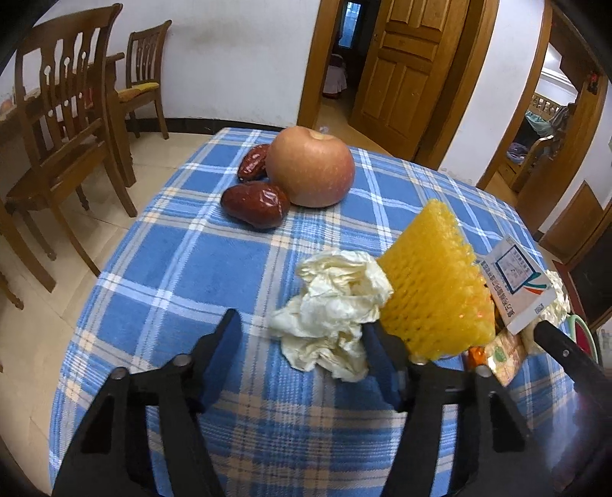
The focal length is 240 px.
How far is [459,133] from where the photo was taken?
110.0cm

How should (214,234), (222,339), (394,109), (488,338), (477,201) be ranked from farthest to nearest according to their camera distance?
1. (394,109)
2. (477,201)
3. (214,234)
4. (222,339)
5. (488,338)

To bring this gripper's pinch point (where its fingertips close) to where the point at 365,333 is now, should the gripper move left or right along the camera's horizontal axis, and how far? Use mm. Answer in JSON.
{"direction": "right", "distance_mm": 28}

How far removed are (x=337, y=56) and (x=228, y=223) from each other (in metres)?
3.768

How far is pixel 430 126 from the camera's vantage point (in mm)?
1283

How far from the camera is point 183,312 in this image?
126mm

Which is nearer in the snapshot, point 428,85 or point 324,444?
point 324,444

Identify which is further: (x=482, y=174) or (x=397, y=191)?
(x=482, y=174)

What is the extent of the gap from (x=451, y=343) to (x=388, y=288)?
0.037m

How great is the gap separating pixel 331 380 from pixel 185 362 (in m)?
0.079

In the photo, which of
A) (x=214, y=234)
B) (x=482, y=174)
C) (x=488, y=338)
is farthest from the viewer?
(x=482, y=174)

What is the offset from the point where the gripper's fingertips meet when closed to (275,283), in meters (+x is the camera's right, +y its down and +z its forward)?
(-0.018, -0.015, 0.020)

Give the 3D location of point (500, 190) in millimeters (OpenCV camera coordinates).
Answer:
(2313, -737, 1970)

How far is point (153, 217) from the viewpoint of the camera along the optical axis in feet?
0.552

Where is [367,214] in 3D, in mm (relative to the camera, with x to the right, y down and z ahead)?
(59, -36, 211)

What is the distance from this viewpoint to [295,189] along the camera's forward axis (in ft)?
0.582

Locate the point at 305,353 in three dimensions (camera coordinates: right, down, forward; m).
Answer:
(0.001, 0.052, 0.115)

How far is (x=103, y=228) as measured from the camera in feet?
2.712

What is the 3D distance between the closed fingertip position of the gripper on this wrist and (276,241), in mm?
64

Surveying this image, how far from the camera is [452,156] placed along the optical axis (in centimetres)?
123.3

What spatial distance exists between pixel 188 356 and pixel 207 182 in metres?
0.178

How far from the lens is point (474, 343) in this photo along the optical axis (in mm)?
64

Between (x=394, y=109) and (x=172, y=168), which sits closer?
(x=172, y=168)

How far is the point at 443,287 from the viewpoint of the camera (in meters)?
0.080

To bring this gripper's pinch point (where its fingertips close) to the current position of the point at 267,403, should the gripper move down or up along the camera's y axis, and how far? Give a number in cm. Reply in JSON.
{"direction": "down", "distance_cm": 4.3}

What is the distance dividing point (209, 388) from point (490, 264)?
9.03 inches
